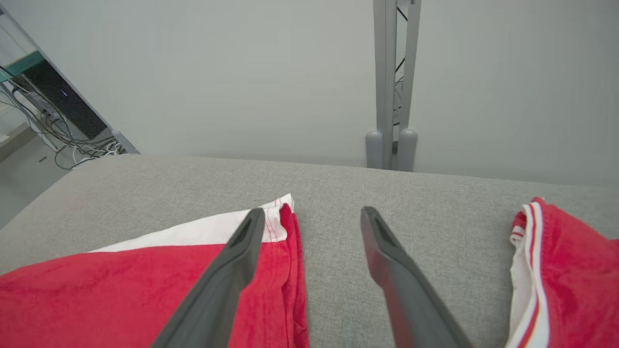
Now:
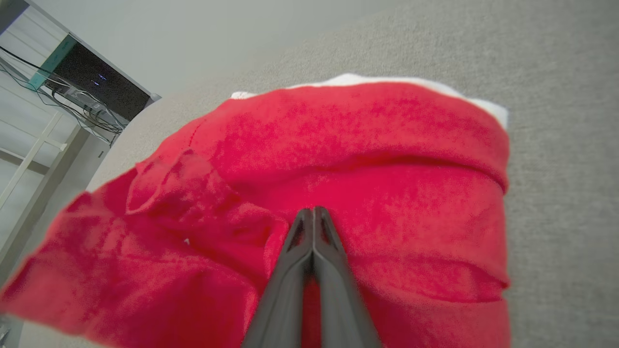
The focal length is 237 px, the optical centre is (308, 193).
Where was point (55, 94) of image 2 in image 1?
[16, 91]
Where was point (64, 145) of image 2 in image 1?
[5, 136]
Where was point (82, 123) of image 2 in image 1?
[35, 125]
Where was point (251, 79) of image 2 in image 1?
[184, 196]
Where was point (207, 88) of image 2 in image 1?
[151, 181]
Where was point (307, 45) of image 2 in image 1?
[233, 187]
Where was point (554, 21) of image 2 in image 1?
[357, 258]
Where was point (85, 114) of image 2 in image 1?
[39, 116]
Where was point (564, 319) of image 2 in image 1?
out of view
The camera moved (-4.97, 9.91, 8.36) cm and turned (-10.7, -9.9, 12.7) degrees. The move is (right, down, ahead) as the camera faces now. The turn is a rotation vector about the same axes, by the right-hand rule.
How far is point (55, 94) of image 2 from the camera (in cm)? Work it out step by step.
Match in image 1: (16, 91)
Lens distortion: too large to triangulate
Depth: about 111.0 cm
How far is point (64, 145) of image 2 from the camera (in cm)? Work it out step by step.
Match in image 1: (5, 136)
Lens distortion: too large to triangulate
Depth: about 159.8 cm
